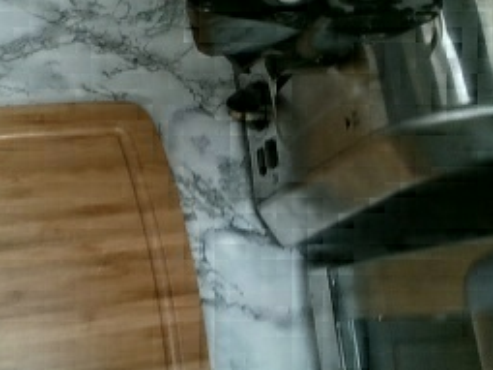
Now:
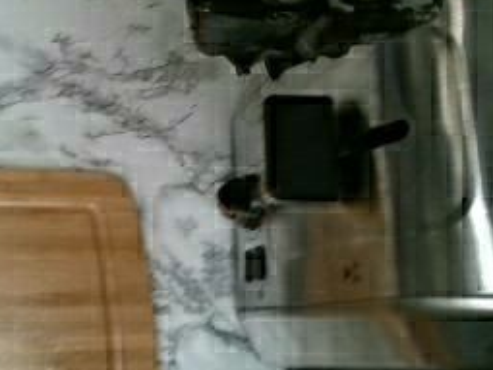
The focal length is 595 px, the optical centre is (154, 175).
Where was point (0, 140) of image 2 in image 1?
[28, 83]
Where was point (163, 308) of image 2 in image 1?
[190, 216]
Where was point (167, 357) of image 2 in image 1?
[198, 256]
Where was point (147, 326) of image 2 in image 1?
[179, 227]
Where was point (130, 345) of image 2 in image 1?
[167, 244]
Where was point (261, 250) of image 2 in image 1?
[272, 142]
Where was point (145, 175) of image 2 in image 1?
[159, 103]
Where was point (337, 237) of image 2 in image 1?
[337, 97]
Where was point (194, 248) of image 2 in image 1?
[210, 162]
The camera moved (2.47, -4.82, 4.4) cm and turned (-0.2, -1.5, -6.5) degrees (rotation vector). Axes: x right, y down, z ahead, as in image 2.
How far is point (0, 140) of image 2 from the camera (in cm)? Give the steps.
Same point in image 1: (28, 83)
Lens distortion: small
Corrected for the turn = (28, 83) rotated by (0.2, 1.5, 6.5) degrees = (55, 69)
Parallax in y = 69 − 140 = -71 px
Pixels from centre = 69 − 175 = -106 px
Depth = (focal length × move down − pixels from centre × move ahead) ÷ parallax = (595 × (-4.82) − (-106) × 4.4) ÷ (-71) = (-2867.9 − (-466.4)) ÷ (-71) = -2401.5 ÷ (-71) = 33.8 cm
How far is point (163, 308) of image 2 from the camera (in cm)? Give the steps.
Same point in image 1: (190, 216)
Lens distortion: small
Corrected for the turn = (190, 216) rotated by (0.2, 1.5, 6.5) degrees = (201, 219)
Parallax in y = 219 − 308 = -89 px
Pixels from centre = 219 − 175 = 44 px
Depth = (focal length × move down − pixels from centre × move ahead) ÷ parallax = (595 × (-4.82) − 44 × 4.4) ÷ (-89) = (-2867.9 − 193.6) ÷ (-89) = -3061.5 ÷ (-89) = 34.4 cm
